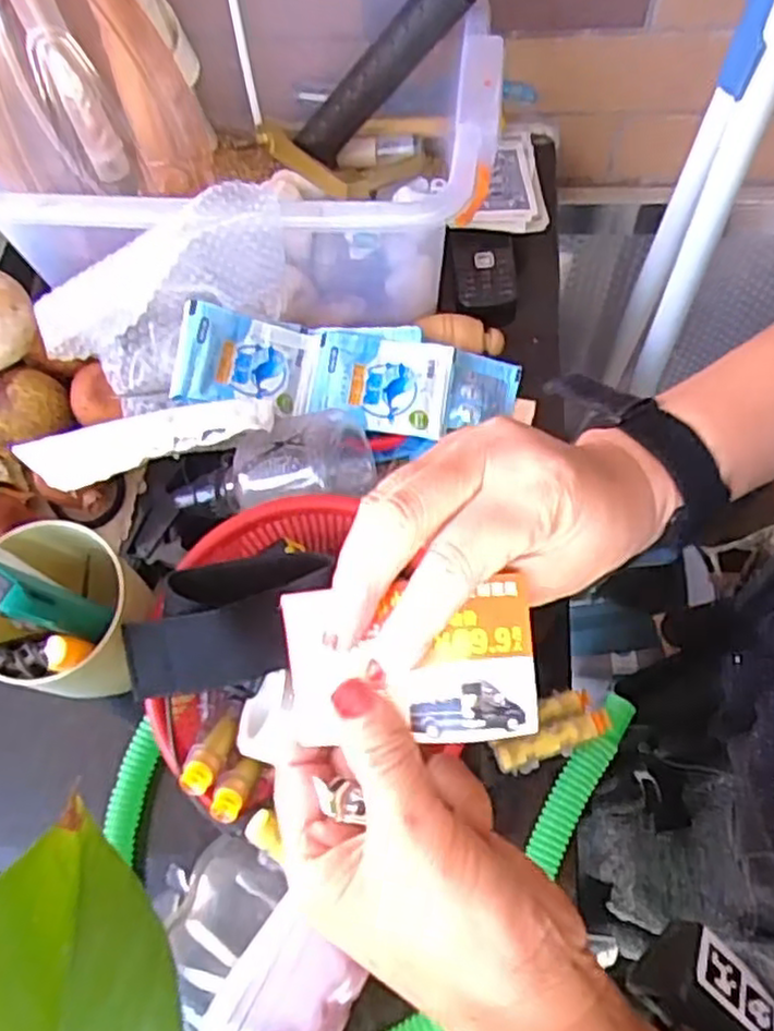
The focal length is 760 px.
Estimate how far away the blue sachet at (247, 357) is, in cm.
47.8
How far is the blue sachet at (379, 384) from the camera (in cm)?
48.0
